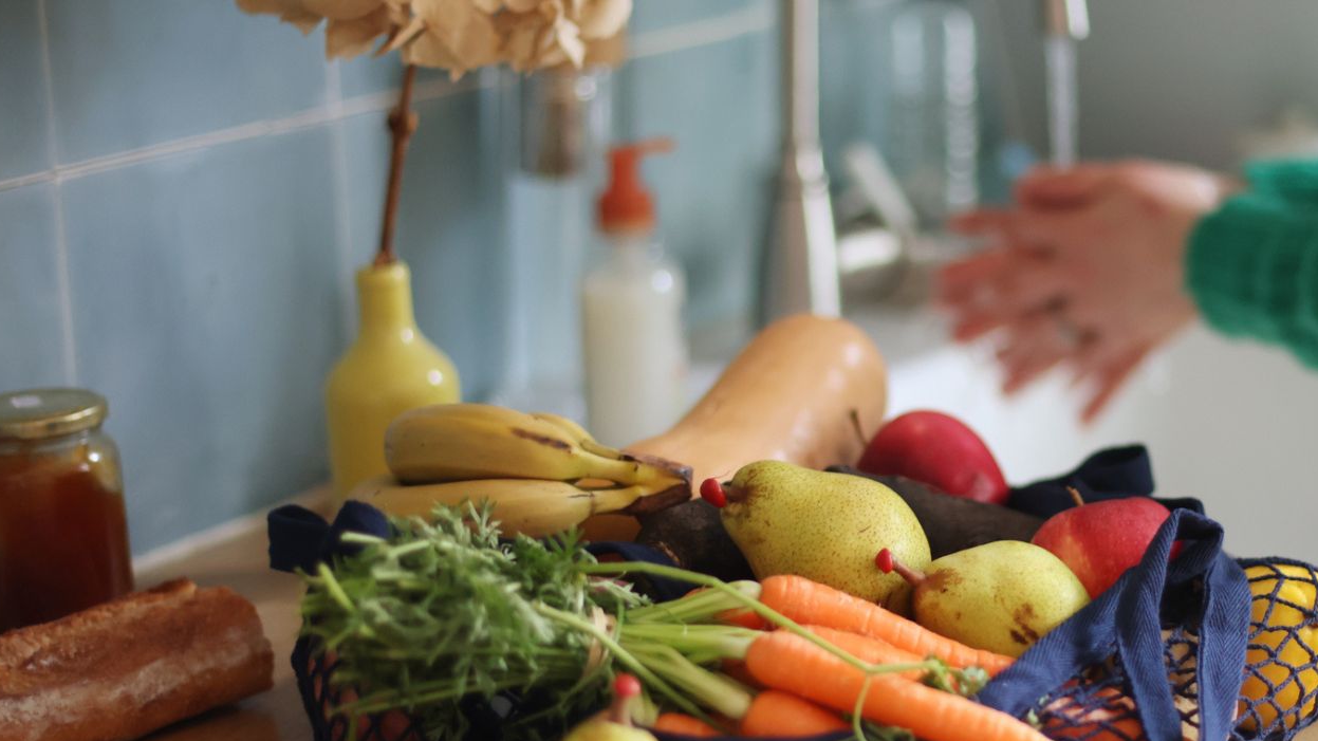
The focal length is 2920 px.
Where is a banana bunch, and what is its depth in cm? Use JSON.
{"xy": [516, 469], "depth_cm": 135.3}
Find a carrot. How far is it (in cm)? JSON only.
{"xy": [902, 703], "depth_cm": 117.7}
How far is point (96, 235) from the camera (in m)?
1.568
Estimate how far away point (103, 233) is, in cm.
157.2
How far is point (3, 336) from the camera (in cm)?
152.6
